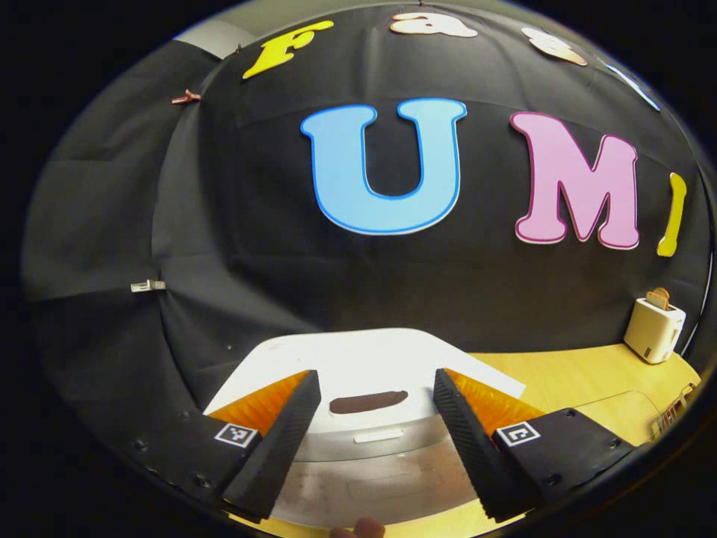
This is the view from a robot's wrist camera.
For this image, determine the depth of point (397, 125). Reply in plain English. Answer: Depth: 36.7 cm.
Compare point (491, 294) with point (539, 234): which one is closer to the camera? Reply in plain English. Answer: Point (539, 234) is nearer.
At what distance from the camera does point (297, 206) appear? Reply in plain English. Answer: Depth: 47.8 cm.
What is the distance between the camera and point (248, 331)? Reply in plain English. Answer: It's about 60.8 cm away.
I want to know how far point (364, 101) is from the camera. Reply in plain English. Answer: The depth is 36.6 cm.
